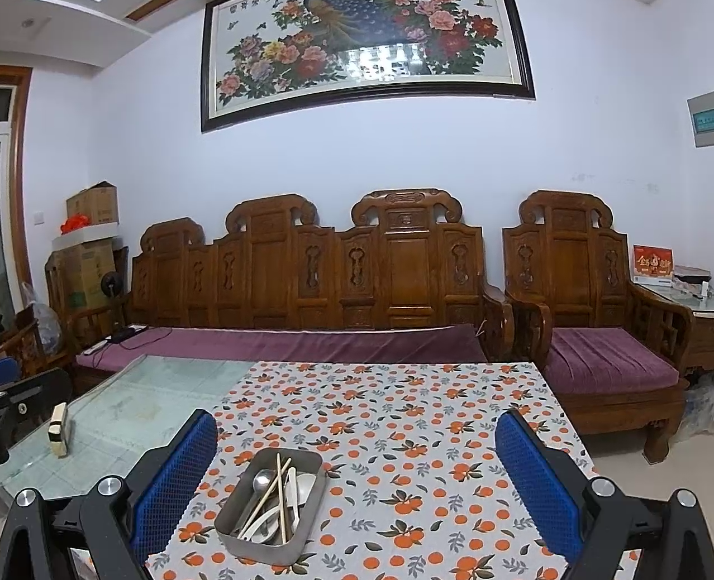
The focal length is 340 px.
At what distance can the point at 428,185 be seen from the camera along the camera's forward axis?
157.9 centimetres

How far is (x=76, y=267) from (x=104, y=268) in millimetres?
210

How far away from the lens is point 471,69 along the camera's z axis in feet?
4.57

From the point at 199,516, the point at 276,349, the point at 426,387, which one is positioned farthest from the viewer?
the point at 276,349

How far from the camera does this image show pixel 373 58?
147.4 centimetres

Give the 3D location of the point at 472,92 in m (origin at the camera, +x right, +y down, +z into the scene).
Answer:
(0.559, -0.982, 1.425)

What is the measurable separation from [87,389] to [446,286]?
6.478 ft

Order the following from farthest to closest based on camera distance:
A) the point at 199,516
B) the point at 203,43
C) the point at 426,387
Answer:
the point at 203,43
the point at 426,387
the point at 199,516

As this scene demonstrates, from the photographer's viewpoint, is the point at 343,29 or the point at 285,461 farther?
the point at 343,29

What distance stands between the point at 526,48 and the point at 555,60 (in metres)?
0.17

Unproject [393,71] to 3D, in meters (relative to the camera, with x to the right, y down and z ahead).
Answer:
(0.181, -1.106, 1.473)

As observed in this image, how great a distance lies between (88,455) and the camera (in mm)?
550

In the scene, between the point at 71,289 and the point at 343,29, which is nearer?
the point at 343,29

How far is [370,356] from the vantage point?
4.249 ft

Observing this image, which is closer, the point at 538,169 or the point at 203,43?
the point at 538,169

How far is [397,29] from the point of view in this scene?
1406 mm

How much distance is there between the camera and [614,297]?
1.35 metres

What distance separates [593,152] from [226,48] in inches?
82.75

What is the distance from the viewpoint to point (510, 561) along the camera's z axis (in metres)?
0.32

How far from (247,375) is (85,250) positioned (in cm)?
162.8

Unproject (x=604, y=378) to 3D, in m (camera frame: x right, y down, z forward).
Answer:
(0.825, 0.276, 0.899)

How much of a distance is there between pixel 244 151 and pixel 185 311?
0.98 metres

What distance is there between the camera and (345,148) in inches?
63.89
